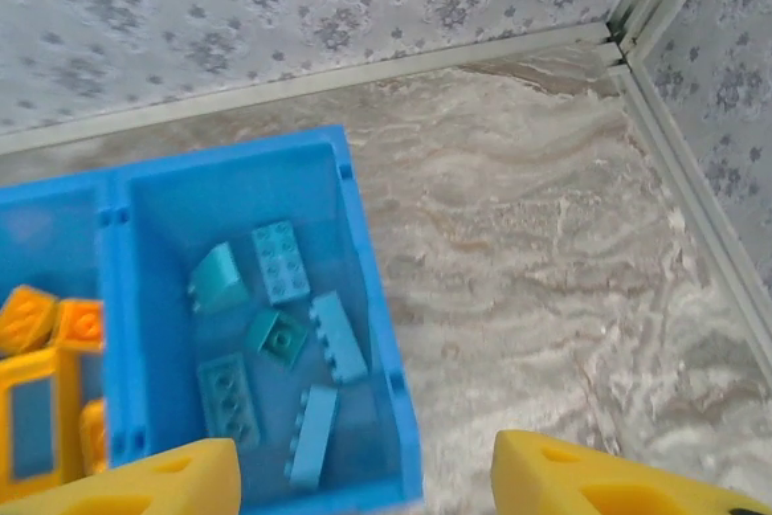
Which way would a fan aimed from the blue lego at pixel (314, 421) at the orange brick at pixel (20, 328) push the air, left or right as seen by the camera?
Left.
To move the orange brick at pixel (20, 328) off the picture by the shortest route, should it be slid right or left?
Left.
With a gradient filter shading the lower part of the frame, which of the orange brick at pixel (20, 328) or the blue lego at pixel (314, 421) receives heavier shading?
The blue lego.
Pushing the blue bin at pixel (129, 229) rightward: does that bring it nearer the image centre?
Yes.
